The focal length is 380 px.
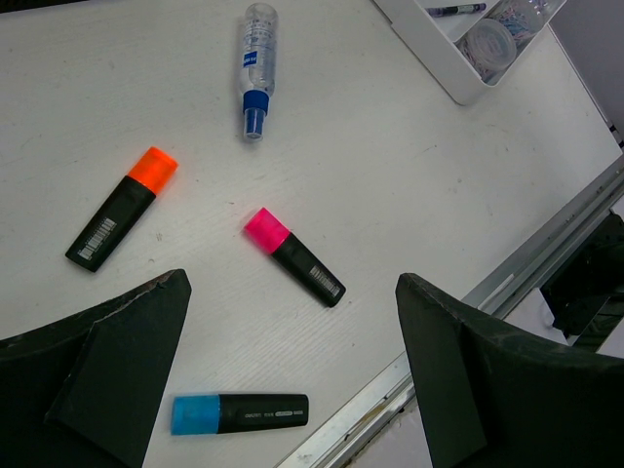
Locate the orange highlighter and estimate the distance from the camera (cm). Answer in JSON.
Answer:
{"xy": [122, 209], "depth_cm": 28.2}

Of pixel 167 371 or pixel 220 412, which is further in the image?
pixel 220 412

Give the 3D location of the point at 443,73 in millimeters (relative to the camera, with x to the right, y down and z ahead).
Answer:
(162, -192, 444)

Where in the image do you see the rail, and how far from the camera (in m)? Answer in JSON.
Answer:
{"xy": [507, 283], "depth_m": 0.433}

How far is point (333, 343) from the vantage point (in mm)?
339

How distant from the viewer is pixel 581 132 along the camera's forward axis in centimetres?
55.0

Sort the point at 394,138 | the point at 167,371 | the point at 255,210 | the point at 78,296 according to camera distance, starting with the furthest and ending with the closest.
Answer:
the point at 394,138, the point at 255,210, the point at 78,296, the point at 167,371

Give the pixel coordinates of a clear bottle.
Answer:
(255, 68)

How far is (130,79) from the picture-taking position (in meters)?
0.320

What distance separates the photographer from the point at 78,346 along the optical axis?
0.081 metres

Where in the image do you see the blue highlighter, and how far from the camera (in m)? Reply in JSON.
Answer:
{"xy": [239, 412], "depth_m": 0.283}

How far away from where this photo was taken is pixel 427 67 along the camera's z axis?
0.453m

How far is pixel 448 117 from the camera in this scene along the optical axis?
0.453m

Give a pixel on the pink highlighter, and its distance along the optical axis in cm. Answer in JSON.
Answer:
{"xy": [293, 255], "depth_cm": 32.5}

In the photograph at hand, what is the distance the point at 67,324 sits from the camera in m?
0.092

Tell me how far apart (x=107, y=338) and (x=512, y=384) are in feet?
0.289

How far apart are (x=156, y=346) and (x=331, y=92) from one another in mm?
340

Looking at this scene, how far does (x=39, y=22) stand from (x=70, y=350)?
33.8 cm

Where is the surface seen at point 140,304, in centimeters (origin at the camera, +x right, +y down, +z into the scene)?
(-4.8, 1.9, 11.1)

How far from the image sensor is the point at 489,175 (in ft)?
1.502

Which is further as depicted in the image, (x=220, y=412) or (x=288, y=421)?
(x=288, y=421)

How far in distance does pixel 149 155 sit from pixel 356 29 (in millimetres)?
278
